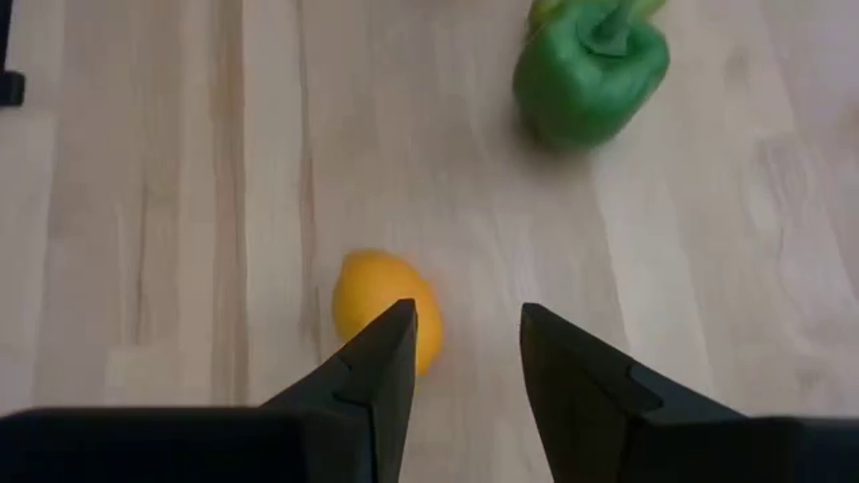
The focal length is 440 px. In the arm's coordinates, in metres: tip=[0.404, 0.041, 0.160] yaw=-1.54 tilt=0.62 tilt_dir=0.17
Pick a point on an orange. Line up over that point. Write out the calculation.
Orange: at (380, 281)
Where the gripper would land: (476, 341)
Error right in the picture ~ -0.050 m
Error up in the picture ~ 0.030 m
Picture right, in the arm's axes = (cos(yaw), sin(yaw)) = (cos(-1.54), sin(-1.54)) = (0.031, -1.000)
Picture up, in the arm's axes = (-sin(yaw), cos(yaw)) = (1.000, 0.031)
Move = error right * picture right + error up * picture up = -0.050 * (0.031, -1.000) + 0.030 * (1.000, 0.031) = (0.028, 0.051) m
New position = tip + move = (0.404, 0.041) + (0.028, 0.051) = (0.432, 0.092) m
Distance to move = sqrt(0.028**2 + 0.051**2) = 0.058 m
Lined up before moving (within 0.02 m)? 0.058 >= 0.02, so no
